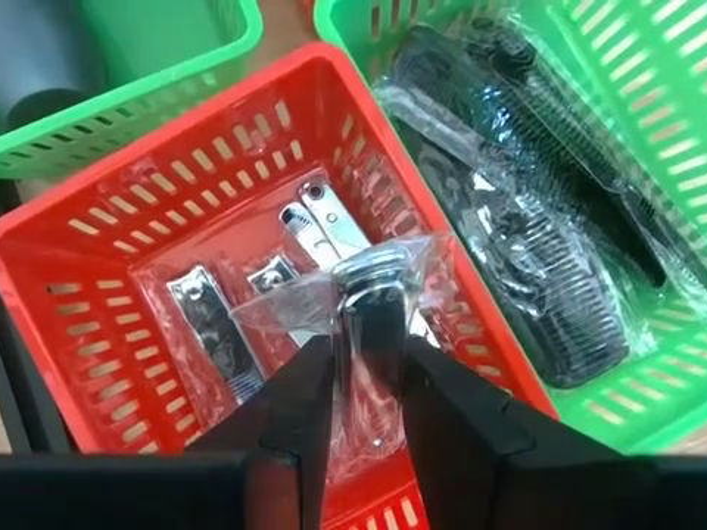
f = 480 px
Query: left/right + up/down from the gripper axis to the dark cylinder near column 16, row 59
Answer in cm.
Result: left 10.7 cm, then up 6.7 cm
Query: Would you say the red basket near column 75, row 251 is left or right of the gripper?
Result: left
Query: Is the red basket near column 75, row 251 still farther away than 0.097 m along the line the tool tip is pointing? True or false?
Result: false
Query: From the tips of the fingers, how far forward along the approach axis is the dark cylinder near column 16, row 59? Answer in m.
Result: around 0.064 m
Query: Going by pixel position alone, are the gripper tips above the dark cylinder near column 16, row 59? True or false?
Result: false
